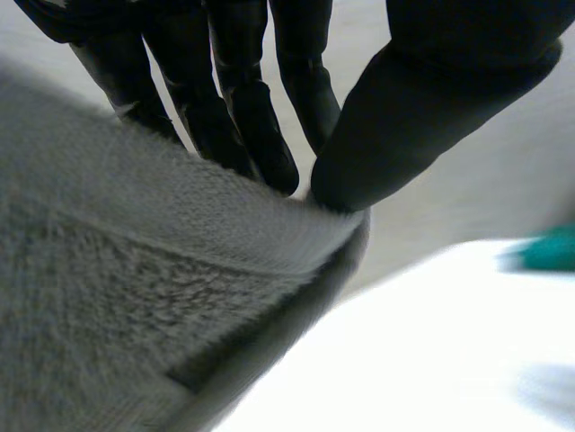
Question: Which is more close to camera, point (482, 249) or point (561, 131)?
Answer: point (482, 249)

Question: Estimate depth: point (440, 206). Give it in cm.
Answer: approximately 94.0 cm

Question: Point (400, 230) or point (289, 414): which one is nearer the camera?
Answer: point (289, 414)

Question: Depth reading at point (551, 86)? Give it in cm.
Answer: approximately 122.9 cm

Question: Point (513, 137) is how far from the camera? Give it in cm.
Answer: approximately 110.9 cm

